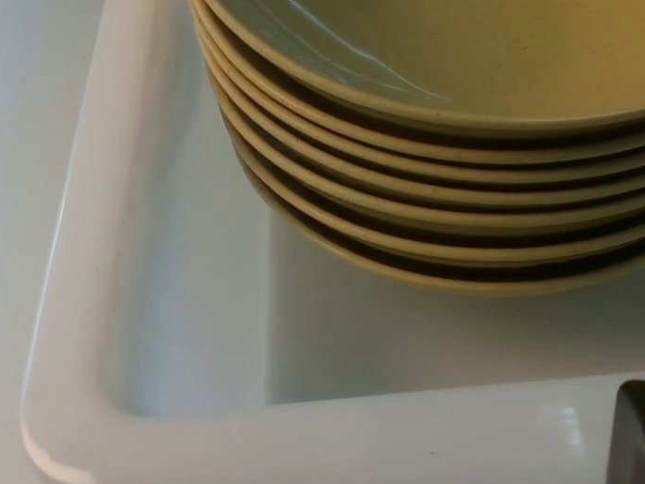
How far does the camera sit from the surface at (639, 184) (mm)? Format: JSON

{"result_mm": 247}

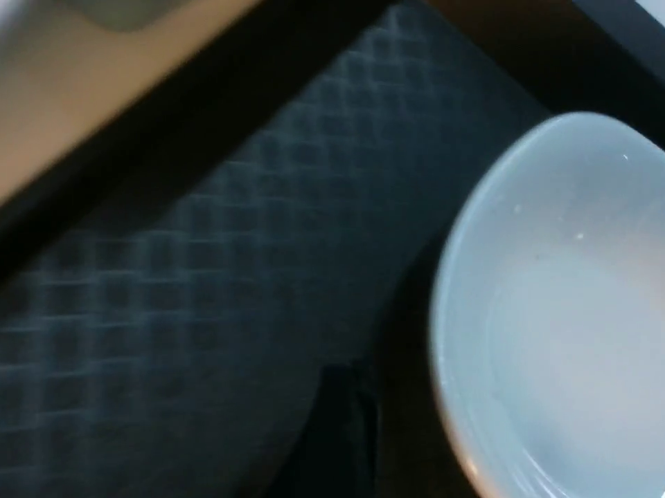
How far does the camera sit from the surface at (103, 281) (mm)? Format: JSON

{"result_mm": 151}

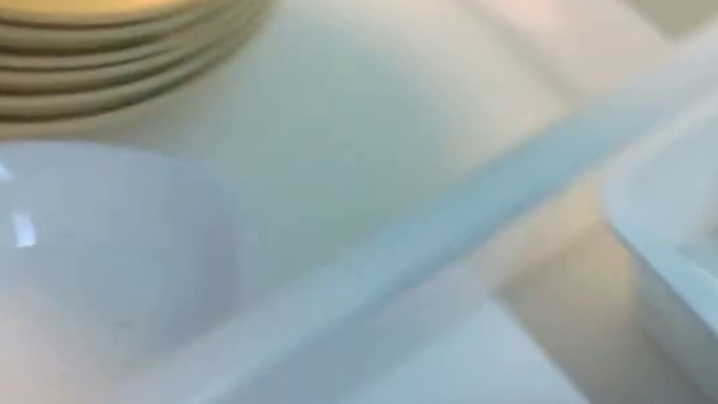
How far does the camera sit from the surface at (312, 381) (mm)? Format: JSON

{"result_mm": 508}

